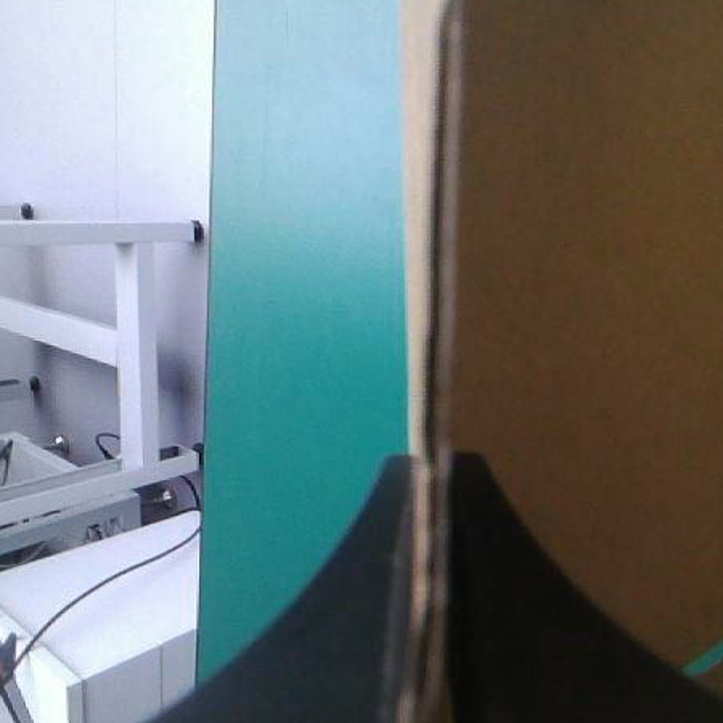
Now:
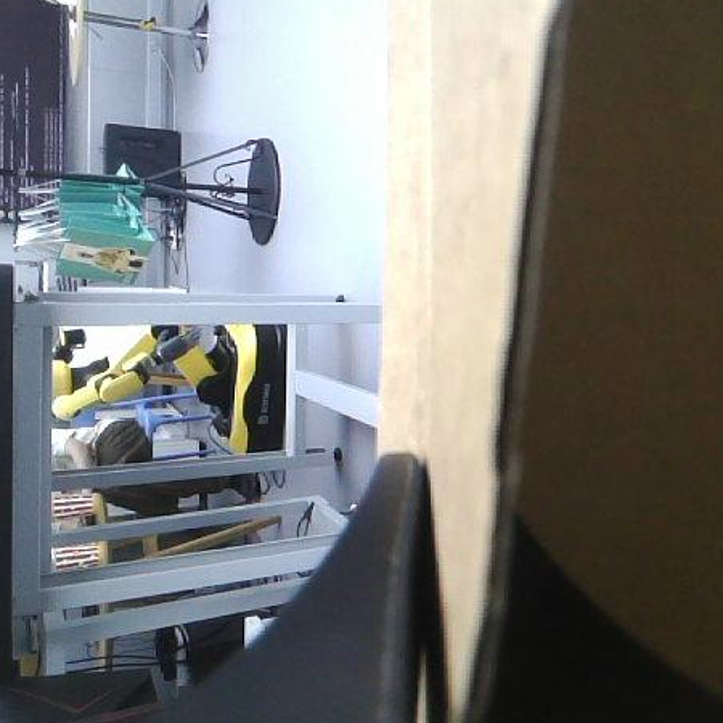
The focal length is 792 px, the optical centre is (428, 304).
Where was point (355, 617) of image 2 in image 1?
on the gripper
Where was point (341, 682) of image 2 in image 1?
on the gripper
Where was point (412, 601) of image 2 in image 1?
on the gripper
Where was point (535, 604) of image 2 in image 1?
on the gripper
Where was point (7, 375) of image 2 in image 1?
out of view
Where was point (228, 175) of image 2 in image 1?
out of view
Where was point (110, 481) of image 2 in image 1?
out of view
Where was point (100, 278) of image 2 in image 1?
out of view
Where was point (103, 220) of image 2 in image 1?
out of view
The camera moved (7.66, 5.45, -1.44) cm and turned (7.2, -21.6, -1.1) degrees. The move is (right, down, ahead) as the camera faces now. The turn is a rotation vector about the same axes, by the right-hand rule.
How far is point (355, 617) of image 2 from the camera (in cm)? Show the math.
In image 1: it moves with the camera, so can't triangulate
Estimated depth ≈ 7.5 cm
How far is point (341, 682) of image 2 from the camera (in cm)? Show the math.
In image 1: it moves with the camera, so can't triangulate
Estimated depth ≈ 6.4 cm
